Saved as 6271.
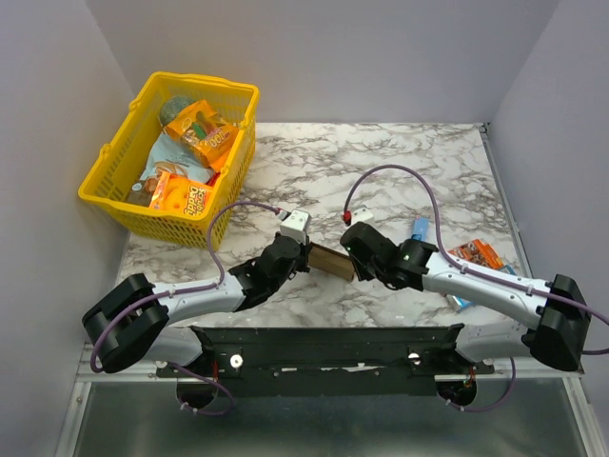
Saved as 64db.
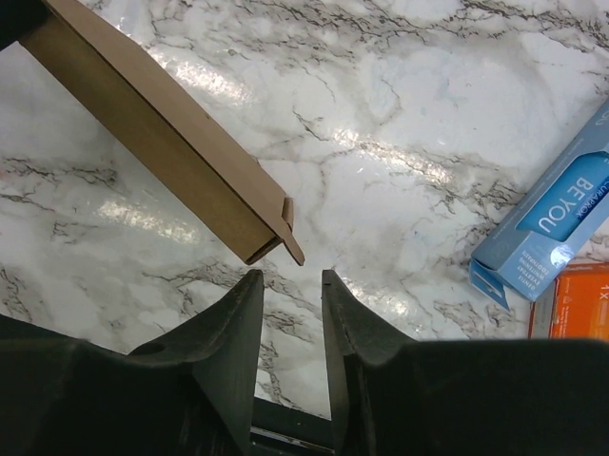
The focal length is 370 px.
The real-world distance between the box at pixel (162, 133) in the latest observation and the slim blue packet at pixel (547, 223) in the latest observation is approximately 23.8 centimetres.
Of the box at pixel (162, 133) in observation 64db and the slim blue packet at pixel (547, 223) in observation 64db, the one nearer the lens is the box.
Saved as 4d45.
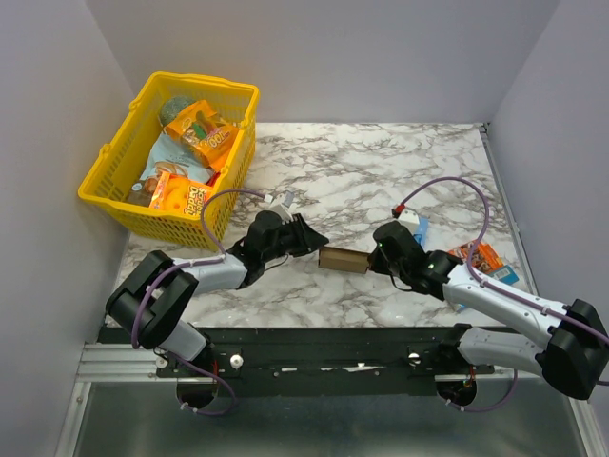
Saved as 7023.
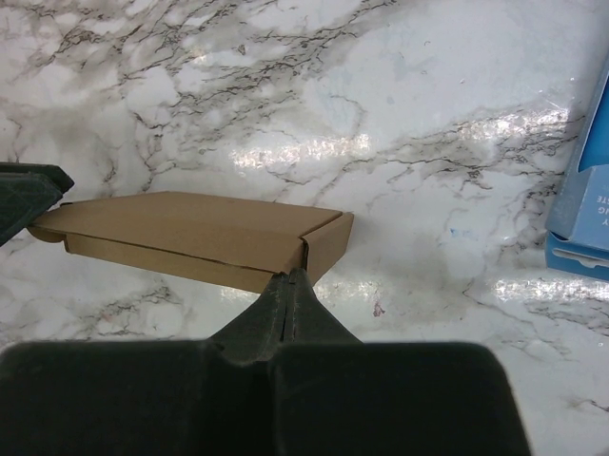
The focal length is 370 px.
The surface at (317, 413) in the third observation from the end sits 28.0 centimetres from the camera.
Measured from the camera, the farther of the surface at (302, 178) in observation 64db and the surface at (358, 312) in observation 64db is the surface at (302, 178) in observation 64db.
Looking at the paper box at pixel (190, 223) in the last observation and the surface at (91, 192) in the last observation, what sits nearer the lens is the paper box at pixel (190, 223) in the last observation.
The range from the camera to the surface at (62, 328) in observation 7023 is 31.9 centimetres.
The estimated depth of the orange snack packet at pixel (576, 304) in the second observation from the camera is 25.5 centimetres.
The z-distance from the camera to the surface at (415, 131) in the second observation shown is 24.6 centimetres.
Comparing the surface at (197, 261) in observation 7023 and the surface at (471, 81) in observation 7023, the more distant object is the surface at (471, 81) in observation 7023.
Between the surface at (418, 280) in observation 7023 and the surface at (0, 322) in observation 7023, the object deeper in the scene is the surface at (0, 322) in observation 7023.
